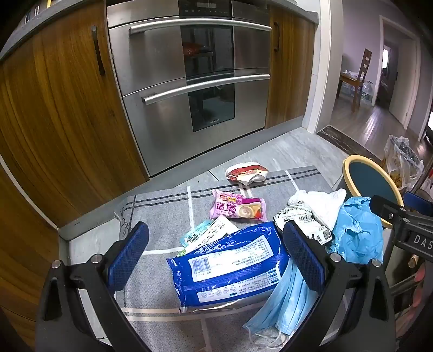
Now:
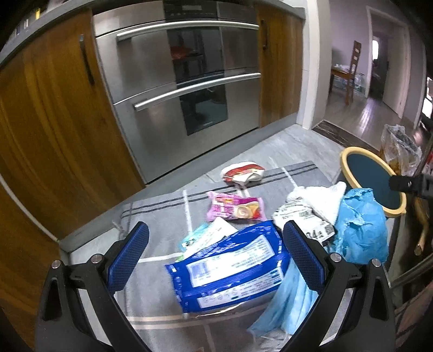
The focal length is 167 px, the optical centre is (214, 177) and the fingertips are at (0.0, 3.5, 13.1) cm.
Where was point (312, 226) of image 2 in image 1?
[311, 230]
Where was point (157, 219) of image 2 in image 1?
[160, 214]
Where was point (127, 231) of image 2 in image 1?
[130, 223]
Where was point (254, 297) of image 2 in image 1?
[252, 294]
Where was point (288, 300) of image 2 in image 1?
[284, 299]
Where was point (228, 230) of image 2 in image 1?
[230, 228]
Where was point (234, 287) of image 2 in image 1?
[233, 284]
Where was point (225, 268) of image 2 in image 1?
[225, 265]
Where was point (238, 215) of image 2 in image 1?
[240, 215]
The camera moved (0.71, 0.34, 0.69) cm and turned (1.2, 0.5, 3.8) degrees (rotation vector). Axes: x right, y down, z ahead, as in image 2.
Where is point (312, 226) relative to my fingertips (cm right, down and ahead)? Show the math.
Match in image 1: (311, 230)
Lens distortion: too large to triangulate
Depth ≈ 18.4 cm
Right of the camera ≈ 12.9 cm
Down from the camera ≈ 6.4 cm
Offset = (right, down, depth) - fingertips = (12.9, 6.4, 18.4) - (0.0, 3.5, 13.1) = (12.9, 2.9, 5.3) cm
Between the fingers? no
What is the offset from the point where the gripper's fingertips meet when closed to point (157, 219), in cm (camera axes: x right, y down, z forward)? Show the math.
Match in image 1: (160, 214)
Lens distortion: small
Corrected for the turn = (160, 214) rotated by (-1.2, -0.5, -3.8) degrees = (161, 221)
Shift in x = 161 - 157 = 4 px, too small to triangulate
Depth ≈ 32.6 cm
Right of the camera ≈ -11.8 cm
Down from the camera ≈ 8.8 cm
Offset = (right, down, depth) - fingertips = (-11.8, 8.8, 32.6) - (0.0, 3.5, 13.1) = (-11.8, 5.3, 19.5) cm
Between the fingers? no
